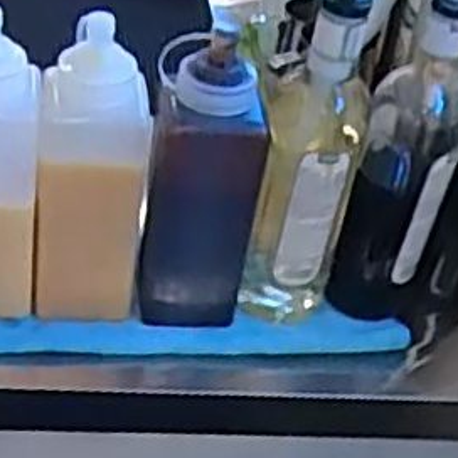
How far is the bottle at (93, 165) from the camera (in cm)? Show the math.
Endpoints: (101, 10), (87, 321)
Real size ≈ 23.9 cm
Apparent size = √((101 − 87)² + (321 − 10)²) = 311 px
Focal length ≈ 1030 px
Depth = focal length × real size / apparent size = 1030 × 23.9 / 311 = 79.2 cm
